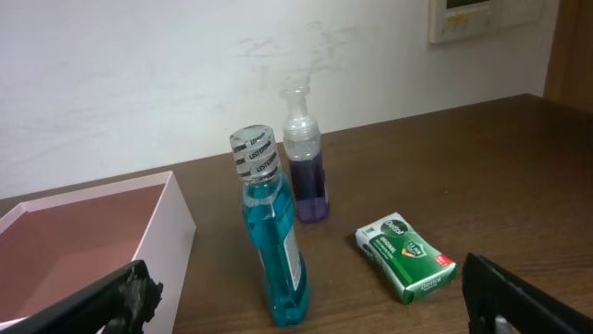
(1) How far must I translate sideways so my jaws align with the mouthwash bottle near 269,208 in centimetres?
Solution: left 2 cm
(2) How far to go forward till I'm level with the mouthwash bottle near 269,208?
Options: 22 cm | 5 cm | 11 cm
Solution: 11 cm
